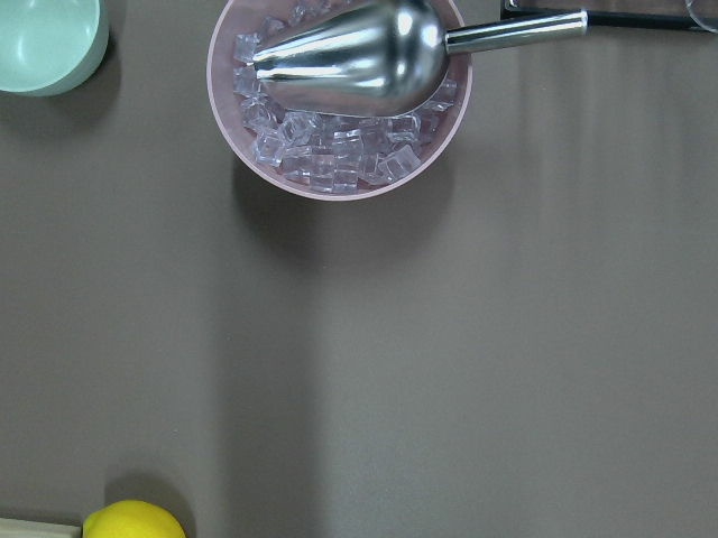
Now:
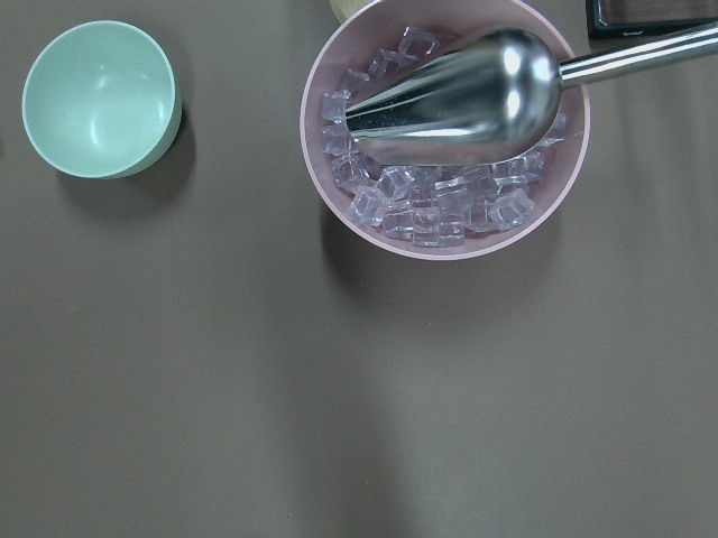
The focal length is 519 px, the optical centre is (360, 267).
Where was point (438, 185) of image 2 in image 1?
[337, 135]
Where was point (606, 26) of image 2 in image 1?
[515, 8]
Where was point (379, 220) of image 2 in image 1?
[279, 161]
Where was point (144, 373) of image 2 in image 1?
[50, 288]
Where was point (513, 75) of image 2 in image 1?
[404, 36]
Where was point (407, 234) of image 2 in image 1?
[306, 179]
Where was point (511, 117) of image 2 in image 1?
[399, 74]
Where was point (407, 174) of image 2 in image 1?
[310, 121]
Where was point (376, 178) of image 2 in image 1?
[280, 122]
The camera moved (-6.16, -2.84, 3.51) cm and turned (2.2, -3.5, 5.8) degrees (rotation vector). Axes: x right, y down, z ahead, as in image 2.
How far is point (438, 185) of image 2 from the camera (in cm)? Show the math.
In image 1: (337, 135)
Lens distortion: small
With the camera's turn undone = (337, 135) rotated by (-2.2, 3.5, -5.8) degrees = (357, 158)
Shift in x = 357 − 438 = -81 px
Pixels from centre = 357 − 360 = -3 px
Depth = (focal length × move right − pixels from centre × move ahead) / shift = (519 × (-6.16) − (-3) × 3.51) / (-81) = (-3197.04 − (-10.53)) / (-81) = -3186.51 / (-81) = 39.3 cm
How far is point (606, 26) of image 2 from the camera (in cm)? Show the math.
In image 1: (515, 8)
Lens distortion: small
With the camera's turn undone = (515, 8) rotated by (-2.2, 3.5, -5.8) degrees = (521, 12)
Shift in x = 521 − 606 = -85 px
Pixels from centre = 521 − 360 = 161 px
Depth = (focal length × move right − pixels from centre × move ahead) / shift = (519 × (-6.16) − 161 × 3.51) / (-85) = (-3197.04 − 565.11) / (-85) = -3762.15 / (-85) = 44.3 cm
